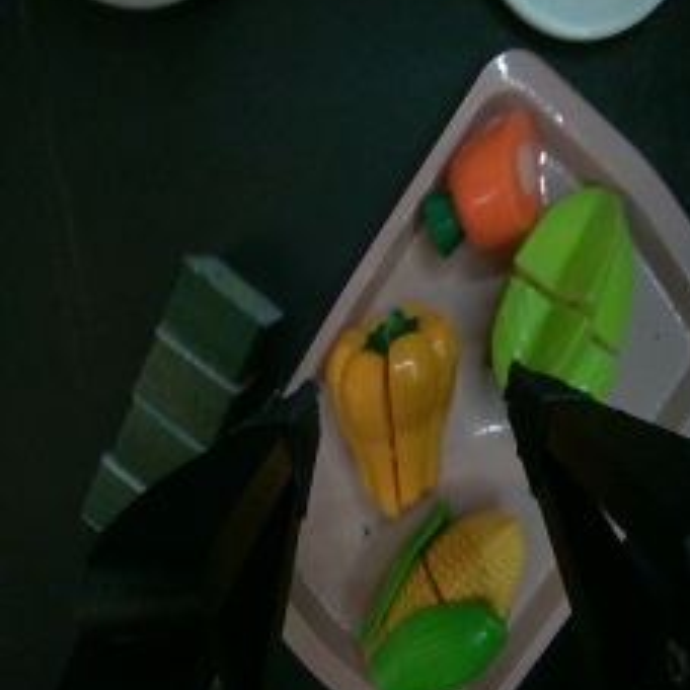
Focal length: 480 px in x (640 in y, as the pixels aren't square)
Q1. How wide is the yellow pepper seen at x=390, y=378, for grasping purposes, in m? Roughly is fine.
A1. 0.04

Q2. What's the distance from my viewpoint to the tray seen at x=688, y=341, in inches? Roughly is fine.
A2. 8

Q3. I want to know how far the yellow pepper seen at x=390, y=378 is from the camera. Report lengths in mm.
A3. 168

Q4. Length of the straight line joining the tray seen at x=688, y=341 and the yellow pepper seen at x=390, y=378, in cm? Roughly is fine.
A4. 14

